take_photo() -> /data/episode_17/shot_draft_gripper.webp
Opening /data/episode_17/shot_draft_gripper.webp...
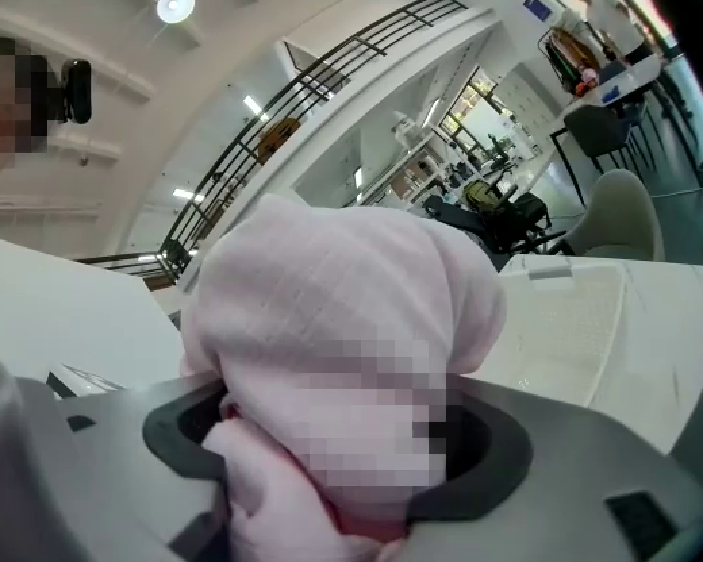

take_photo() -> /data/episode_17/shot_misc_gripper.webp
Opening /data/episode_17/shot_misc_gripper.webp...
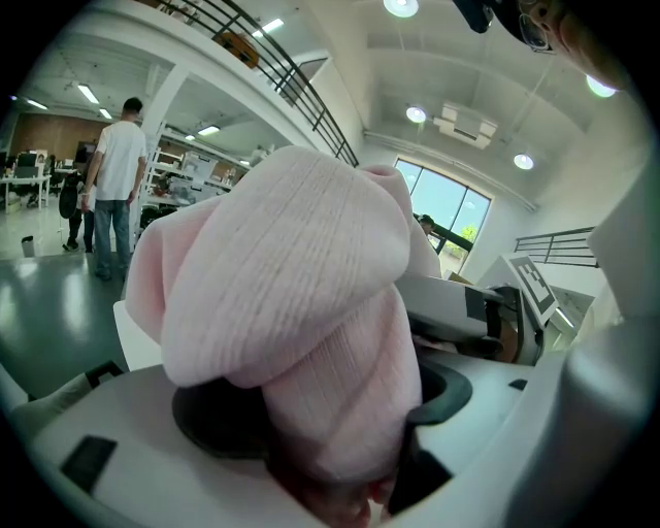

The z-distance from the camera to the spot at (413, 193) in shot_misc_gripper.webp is 464cm.
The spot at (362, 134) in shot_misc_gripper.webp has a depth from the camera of 450cm.
